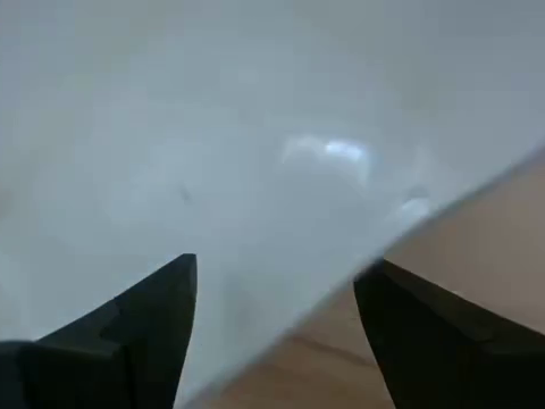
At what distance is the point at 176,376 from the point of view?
8.0cm

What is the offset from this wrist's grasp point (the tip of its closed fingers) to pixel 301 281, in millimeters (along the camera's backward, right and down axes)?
(-42, 11, 13)

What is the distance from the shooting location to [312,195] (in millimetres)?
155

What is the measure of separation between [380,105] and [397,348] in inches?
4.05

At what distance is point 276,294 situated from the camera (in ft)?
0.501

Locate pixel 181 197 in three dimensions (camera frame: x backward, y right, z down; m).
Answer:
(-0.169, -0.044, -0.003)

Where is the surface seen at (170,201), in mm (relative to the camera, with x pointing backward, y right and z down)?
(-170, -49, -1)

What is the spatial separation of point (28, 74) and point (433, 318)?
0.801 feet

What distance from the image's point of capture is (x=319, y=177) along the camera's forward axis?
155mm

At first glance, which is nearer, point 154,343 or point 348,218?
point 154,343

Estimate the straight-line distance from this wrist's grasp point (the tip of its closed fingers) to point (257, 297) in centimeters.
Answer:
5.0

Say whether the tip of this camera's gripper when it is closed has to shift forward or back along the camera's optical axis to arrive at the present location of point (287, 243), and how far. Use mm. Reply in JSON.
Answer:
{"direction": "forward", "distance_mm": 45}

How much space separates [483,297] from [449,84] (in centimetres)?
8.1

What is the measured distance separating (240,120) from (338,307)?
92 mm

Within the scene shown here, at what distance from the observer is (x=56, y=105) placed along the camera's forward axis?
196mm

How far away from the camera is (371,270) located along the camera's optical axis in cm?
9.4

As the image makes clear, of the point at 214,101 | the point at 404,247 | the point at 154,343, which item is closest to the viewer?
the point at 154,343

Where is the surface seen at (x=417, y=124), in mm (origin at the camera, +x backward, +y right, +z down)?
(-149, 57, -32)

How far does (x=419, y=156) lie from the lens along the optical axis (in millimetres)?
147

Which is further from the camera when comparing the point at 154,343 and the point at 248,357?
the point at 248,357

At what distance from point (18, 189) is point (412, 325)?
0.702 feet

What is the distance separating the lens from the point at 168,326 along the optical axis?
72mm

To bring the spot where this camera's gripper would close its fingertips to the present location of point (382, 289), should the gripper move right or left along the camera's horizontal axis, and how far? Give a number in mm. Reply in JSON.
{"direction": "right", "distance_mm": 25}

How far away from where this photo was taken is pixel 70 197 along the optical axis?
0.607ft

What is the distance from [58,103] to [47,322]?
4.75 inches

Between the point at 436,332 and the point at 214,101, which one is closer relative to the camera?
the point at 436,332

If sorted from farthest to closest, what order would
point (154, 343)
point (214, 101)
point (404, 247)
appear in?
point (214, 101) → point (404, 247) → point (154, 343)
